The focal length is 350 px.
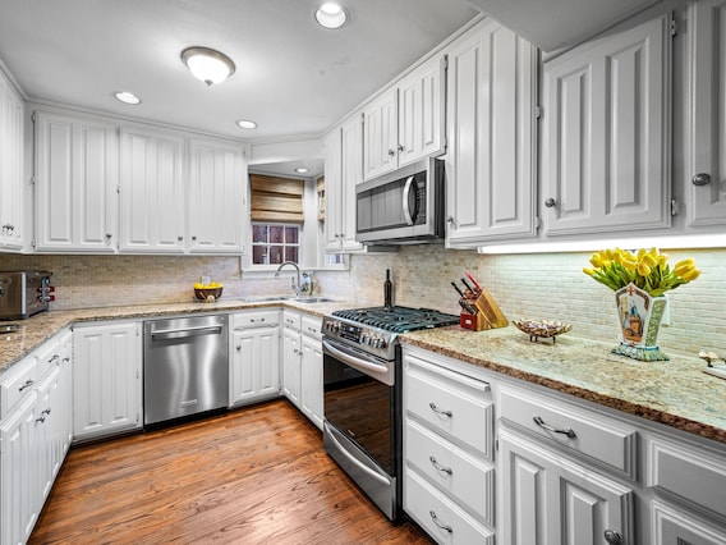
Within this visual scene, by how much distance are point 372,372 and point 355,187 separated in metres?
1.41

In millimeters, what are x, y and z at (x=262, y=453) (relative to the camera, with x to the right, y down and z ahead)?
(-702, 1262, 2415)

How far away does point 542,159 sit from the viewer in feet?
4.95

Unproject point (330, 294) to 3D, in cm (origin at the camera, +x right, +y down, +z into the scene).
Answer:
(-36, 25, 382)

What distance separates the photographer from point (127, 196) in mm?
2951

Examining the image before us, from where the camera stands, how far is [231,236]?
11.3 feet

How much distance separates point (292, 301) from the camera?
11.3ft

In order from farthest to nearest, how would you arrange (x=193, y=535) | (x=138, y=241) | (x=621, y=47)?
1. (x=138, y=241)
2. (x=193, y=535)
3. (x=621, y=47)

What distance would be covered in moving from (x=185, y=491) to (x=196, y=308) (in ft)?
4.52

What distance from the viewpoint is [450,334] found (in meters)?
1.74

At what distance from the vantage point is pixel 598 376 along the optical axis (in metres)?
1.13

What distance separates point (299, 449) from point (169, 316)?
1.48 m

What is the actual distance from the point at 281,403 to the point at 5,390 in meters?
2.19

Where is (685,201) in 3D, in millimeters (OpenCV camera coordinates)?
(1024, -226, 1121)

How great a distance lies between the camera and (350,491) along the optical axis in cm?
204

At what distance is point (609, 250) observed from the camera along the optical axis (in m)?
1.46

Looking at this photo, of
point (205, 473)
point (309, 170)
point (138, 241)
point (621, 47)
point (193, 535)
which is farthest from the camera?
point (309, 170)

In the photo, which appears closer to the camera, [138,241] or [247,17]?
[247,17]

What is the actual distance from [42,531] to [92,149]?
103 inches

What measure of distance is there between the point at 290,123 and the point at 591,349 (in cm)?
283

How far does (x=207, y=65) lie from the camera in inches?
80.4

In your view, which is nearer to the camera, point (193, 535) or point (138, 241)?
point (193, 535)

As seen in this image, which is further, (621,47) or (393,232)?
(393,232)
